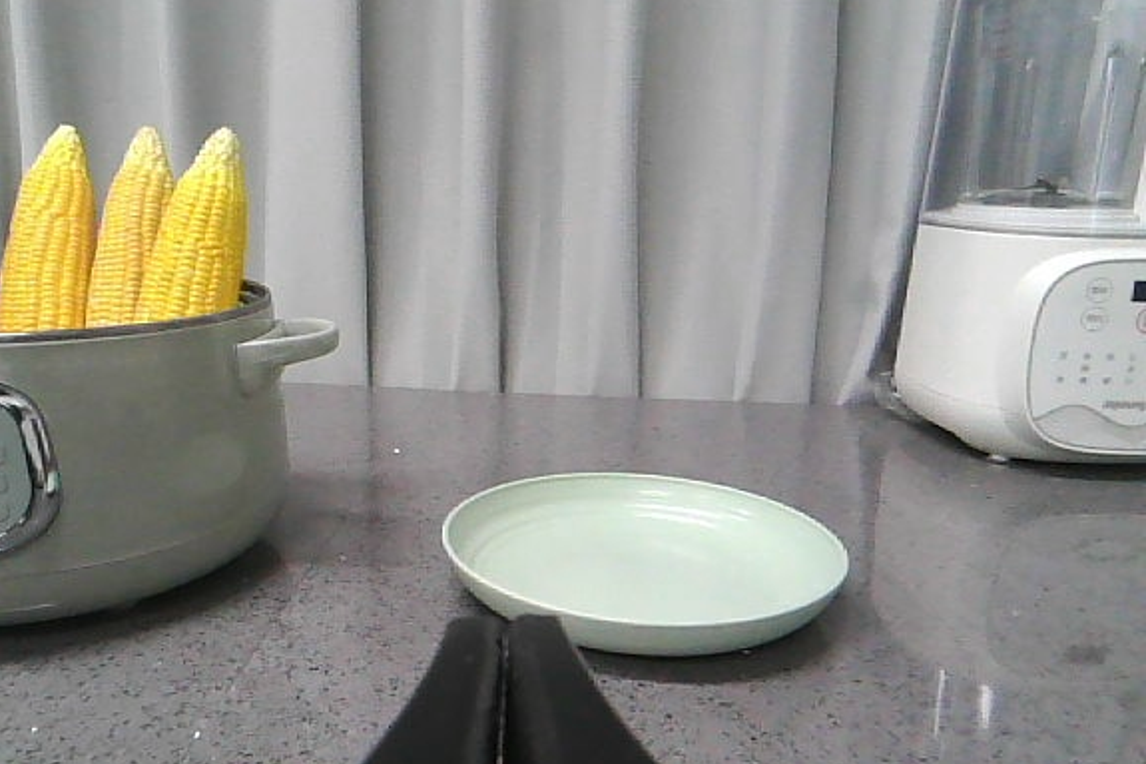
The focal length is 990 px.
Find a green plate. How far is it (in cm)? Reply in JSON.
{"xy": [644, 557], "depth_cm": 52.0}
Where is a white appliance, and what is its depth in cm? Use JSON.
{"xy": [1035, 296], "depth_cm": 66.4}
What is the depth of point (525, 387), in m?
0.928
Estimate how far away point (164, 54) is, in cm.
84.0
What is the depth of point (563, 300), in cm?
90.4
